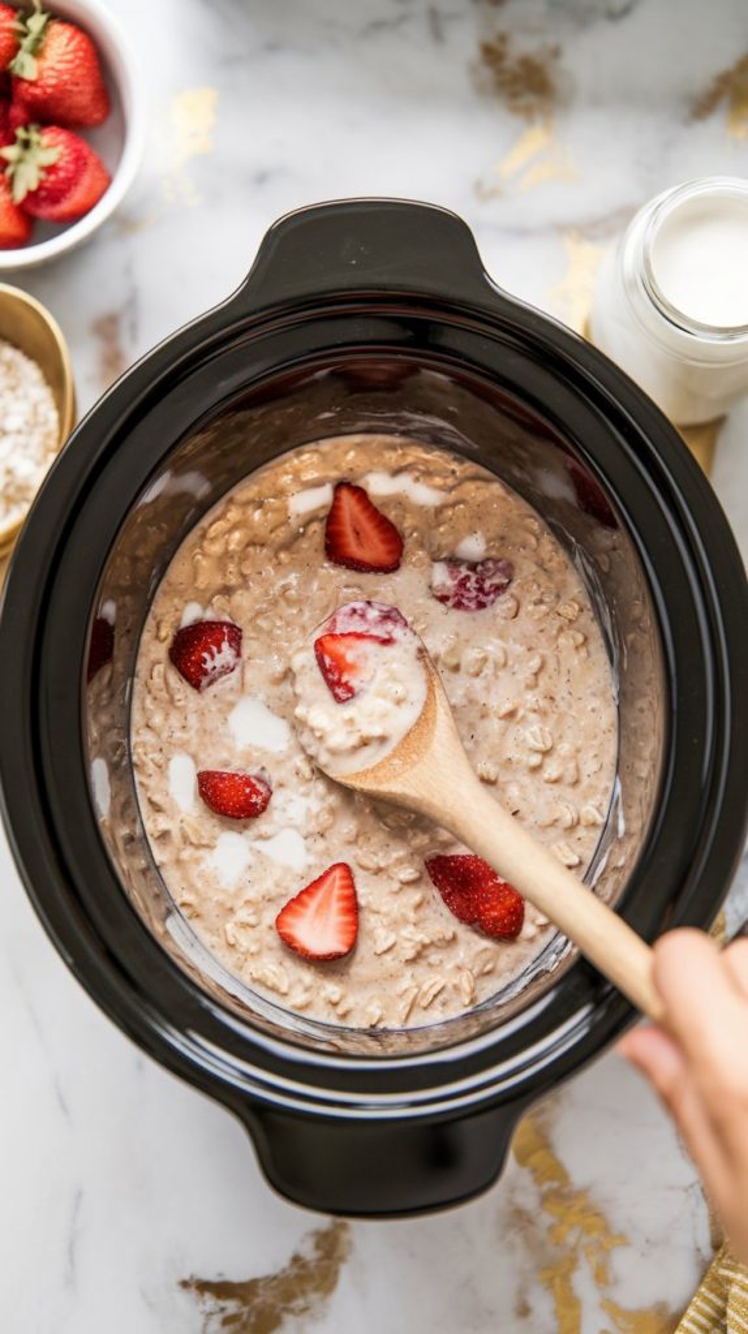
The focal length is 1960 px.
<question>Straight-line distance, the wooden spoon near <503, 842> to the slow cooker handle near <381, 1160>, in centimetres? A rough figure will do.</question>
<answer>approximately 13 cm</answer>
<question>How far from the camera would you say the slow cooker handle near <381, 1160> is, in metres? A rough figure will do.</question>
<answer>approximately 0.71 m</answer>
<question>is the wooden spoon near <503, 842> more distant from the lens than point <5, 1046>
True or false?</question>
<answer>false</answer>
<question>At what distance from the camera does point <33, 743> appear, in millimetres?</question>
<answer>approximately 723 mm</answer>
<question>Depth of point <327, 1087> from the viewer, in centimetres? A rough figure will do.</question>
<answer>approximately 73 cm</answer>
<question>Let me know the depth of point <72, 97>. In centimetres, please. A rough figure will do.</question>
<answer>approximately 85 cm</answer>
